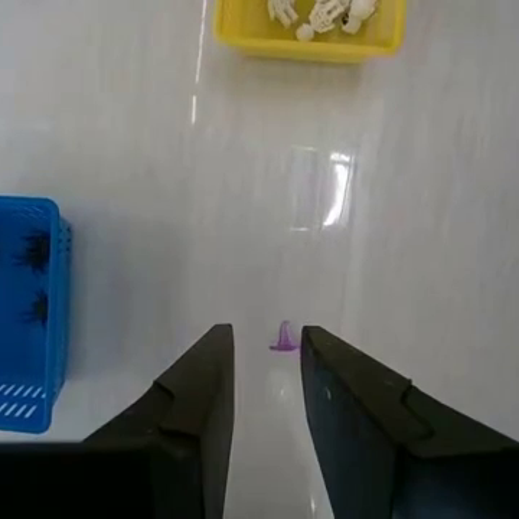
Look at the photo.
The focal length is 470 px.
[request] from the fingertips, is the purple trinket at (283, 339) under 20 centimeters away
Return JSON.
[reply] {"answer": false}
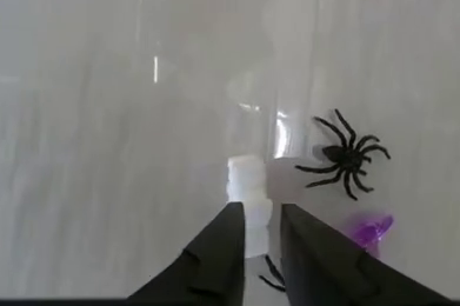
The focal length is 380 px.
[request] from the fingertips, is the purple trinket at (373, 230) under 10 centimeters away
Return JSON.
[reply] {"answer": true}
